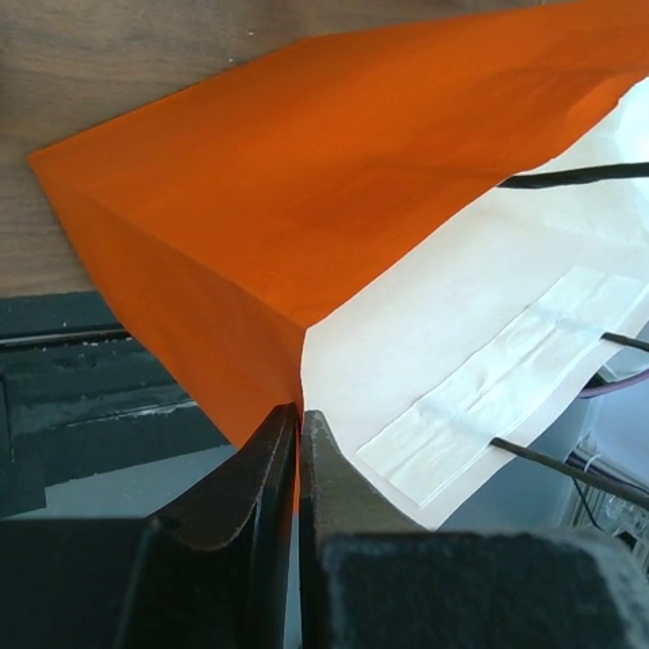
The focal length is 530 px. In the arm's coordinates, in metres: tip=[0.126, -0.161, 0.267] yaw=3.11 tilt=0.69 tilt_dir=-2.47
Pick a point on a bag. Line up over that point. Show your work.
Bag: at (296, 223)
Going straight down, the gripper lands at: (102, 230)
Offset right in the picture ≈ 0.014 m
Offset up in the picture ≈ 0.048 m
Picture right, in the arm's axes = (cos(yaw), sin(yaw)) = (cos(3.11), sin(3.11)) = (-1.000, 0.032)
Picture up, in the arm's axes = (-sin(yaw), cos(yaw)) = (-0.032, -1.000)
Move = offset right × picture right + offset up × picture up = 0.014 × (-1.000, 0.032) + 0.048 × (-0.032, -1.000) = (-0.016, -0.048) m
New position = tip + move = (0.126, -0.161) + (-0.016, -0.048) = (0.110, -0.209) m
Length of the move = √((-0.016)² + (-0.048)²) = 0.051 m
Lined up already (within 0.02 m)? 0.051 ≥ 0.02, so no
